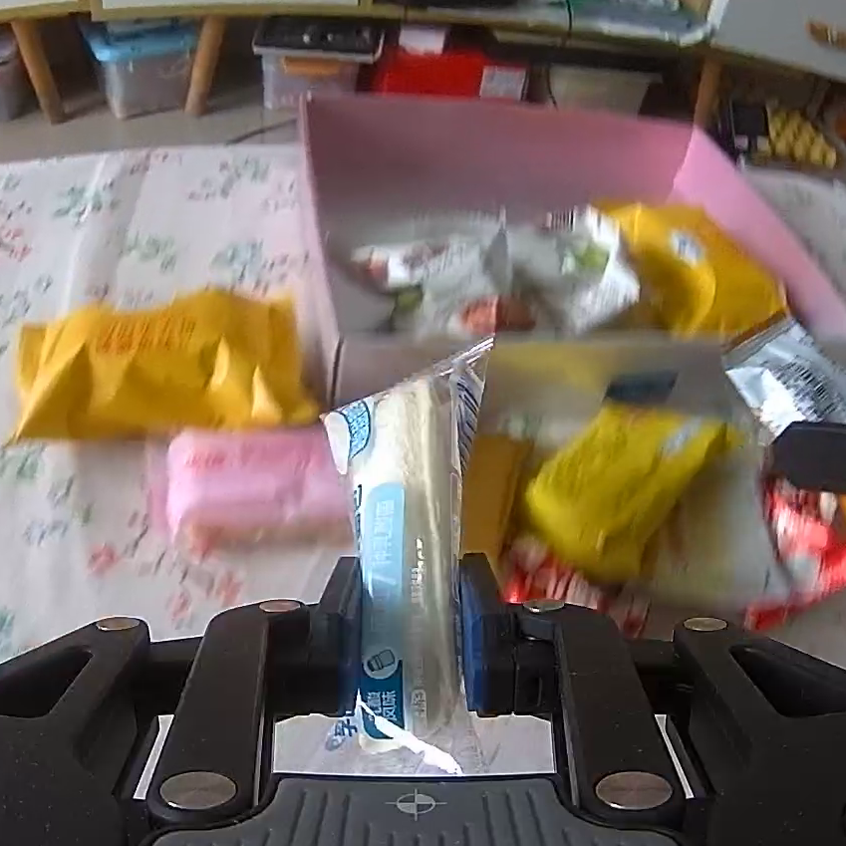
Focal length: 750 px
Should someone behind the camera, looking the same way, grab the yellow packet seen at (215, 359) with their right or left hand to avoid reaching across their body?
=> left
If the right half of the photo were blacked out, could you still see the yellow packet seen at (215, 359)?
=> yes
